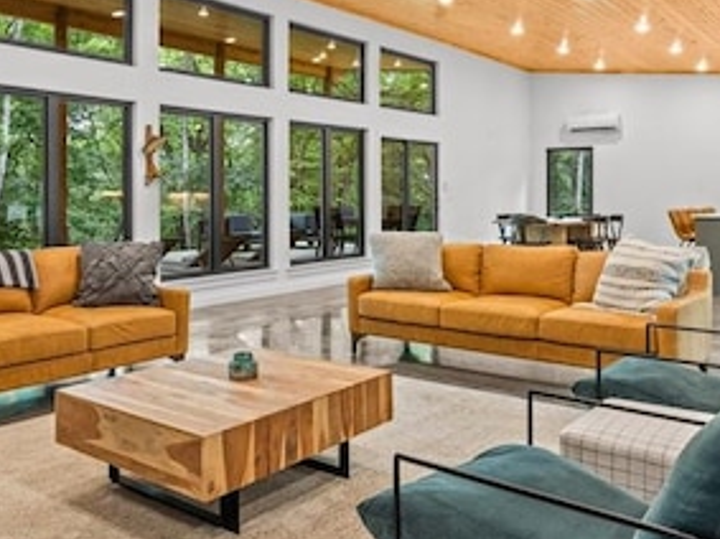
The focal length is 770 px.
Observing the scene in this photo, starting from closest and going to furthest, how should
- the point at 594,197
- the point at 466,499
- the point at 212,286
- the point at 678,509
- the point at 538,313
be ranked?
1. the point at 678,509
2. the point at 466,499
3. the point at 538,313
4. the point at 212,286
5. the point at 594,197

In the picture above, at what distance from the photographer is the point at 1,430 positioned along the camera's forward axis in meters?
3.82

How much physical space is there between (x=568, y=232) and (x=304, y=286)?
12.4 feet

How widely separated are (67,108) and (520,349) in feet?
14.4

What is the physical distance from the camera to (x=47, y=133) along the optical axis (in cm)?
644

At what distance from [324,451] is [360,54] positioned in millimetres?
7733

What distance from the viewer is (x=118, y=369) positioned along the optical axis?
495 cm

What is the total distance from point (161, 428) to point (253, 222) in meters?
6.10

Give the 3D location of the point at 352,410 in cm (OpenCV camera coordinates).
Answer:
(-5, 58, 334)

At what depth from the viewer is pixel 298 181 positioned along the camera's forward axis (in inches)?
369

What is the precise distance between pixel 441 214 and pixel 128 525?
31.2ft

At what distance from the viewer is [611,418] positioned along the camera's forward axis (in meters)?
2.86

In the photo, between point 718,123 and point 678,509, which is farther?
point 718,123

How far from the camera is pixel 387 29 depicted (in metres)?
10.5

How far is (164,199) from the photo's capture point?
7.60 metres

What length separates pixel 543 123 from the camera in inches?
574

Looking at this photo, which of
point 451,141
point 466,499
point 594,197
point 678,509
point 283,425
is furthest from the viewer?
point 594,197

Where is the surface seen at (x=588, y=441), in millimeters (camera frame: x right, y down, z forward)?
(714, 539, 2676)

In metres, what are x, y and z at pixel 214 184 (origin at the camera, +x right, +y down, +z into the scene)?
(-1.59, -0.93, 8.21)

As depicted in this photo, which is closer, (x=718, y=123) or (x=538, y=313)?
(x=538, y=313)

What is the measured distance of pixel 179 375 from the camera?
3.49 metres

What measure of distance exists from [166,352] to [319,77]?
559 cm

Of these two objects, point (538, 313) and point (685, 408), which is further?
point (538, 313)
